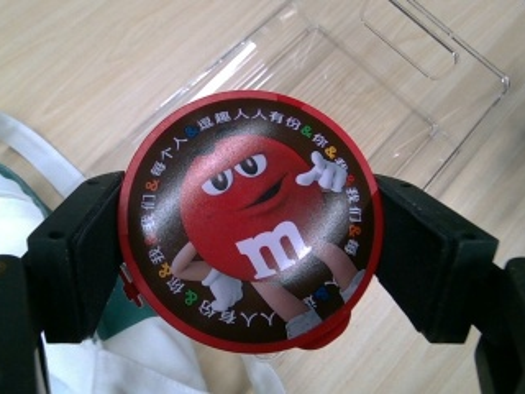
> Please work out how wide the round red candy tin is.
66mm
> Guess how far the round red candy tin is from the lens.
87mm
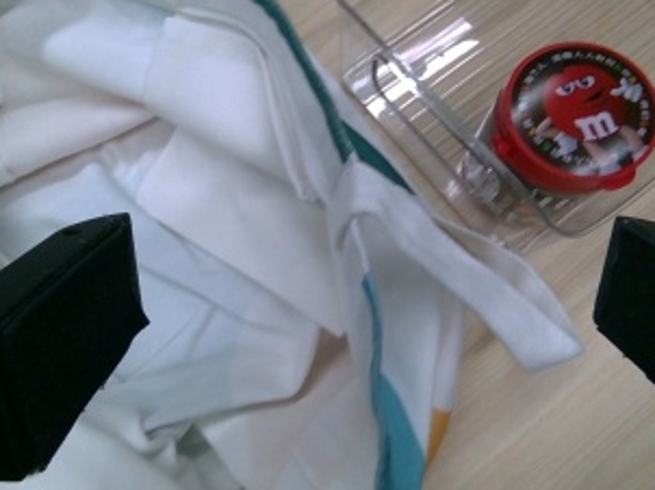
> Guess how far the white tote bag is from the lens.
264mm
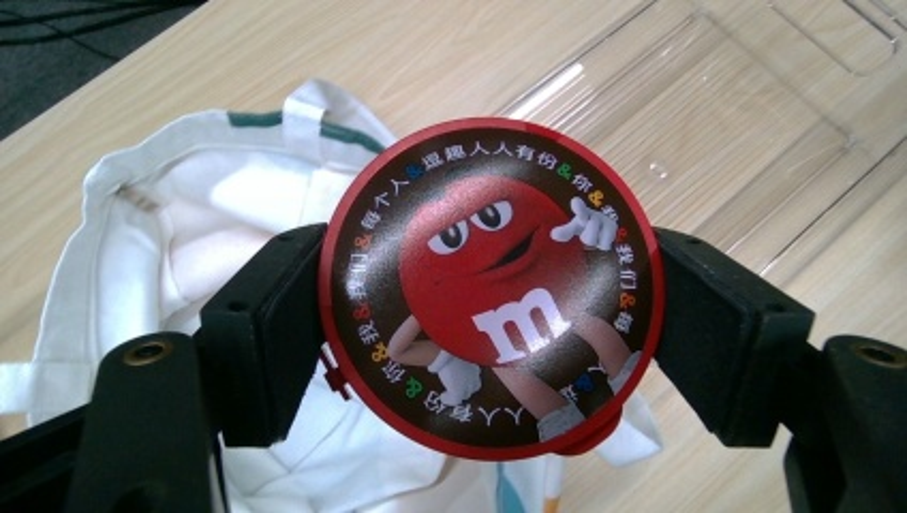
> Guess how far the round red candy tin is from the lens.
86mm
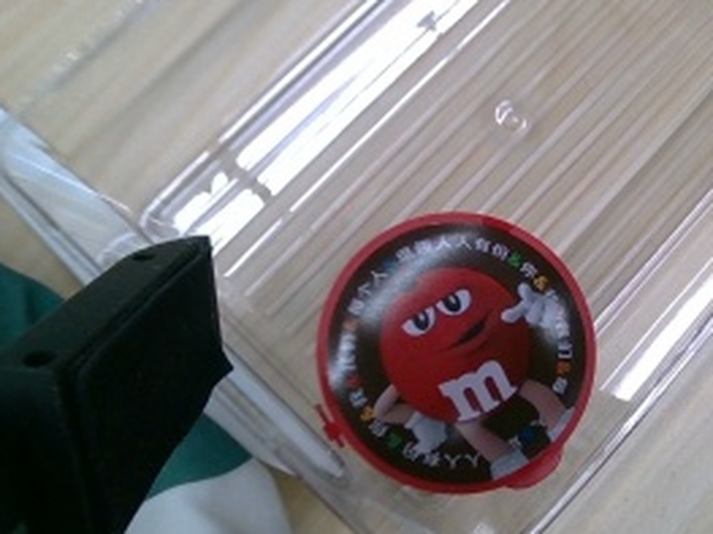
> Guess how far the round red candy tin is from the lens.
132mm
